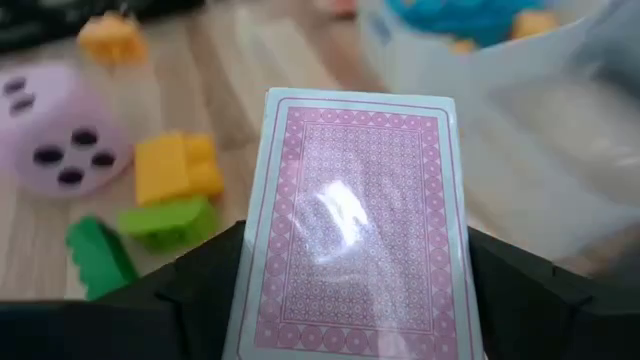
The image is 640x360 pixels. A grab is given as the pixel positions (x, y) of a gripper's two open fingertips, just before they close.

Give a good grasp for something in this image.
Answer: [[132, 207], [239, 164]]

